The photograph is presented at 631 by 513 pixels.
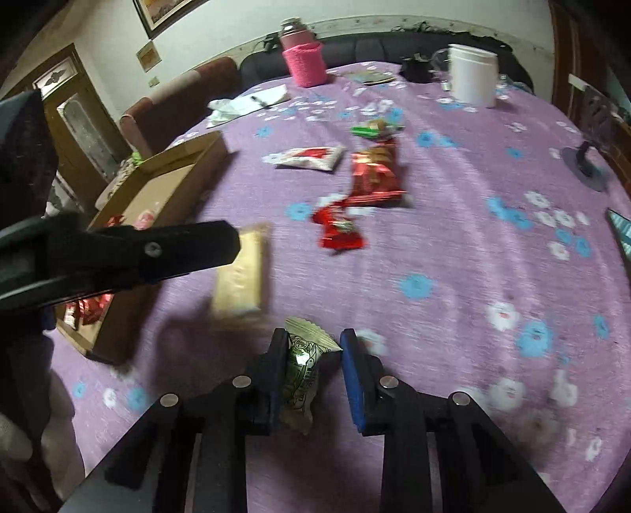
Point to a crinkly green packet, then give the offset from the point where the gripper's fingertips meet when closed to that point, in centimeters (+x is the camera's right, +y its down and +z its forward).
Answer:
(301,369), offset (-0.6, 0.7, -2.6)

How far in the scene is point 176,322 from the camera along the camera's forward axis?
157 millimetres

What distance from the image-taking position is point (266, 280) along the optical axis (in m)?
0.16

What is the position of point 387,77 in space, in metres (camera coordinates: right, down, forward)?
(0.155, -0.396, 0.357)

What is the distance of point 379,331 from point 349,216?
0.09m

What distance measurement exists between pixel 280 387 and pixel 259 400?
0.039 ft

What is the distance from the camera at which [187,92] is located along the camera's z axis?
1.02 meters

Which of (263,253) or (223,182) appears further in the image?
(223,182)

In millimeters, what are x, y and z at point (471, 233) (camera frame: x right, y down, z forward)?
(110, -27, 140)

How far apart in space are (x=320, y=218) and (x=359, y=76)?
458 millimetres

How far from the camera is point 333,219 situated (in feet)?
0.50

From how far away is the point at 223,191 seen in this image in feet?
0.78

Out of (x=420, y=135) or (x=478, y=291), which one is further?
(x=420, y=135)

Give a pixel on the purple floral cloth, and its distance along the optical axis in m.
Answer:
(453, 245), 0.139 m

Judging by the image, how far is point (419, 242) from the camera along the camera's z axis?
0.15m

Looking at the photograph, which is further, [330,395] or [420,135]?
[420,135]

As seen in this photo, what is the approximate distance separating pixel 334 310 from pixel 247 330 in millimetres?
54

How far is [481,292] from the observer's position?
0.12 meters

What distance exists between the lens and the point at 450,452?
1.78 inches
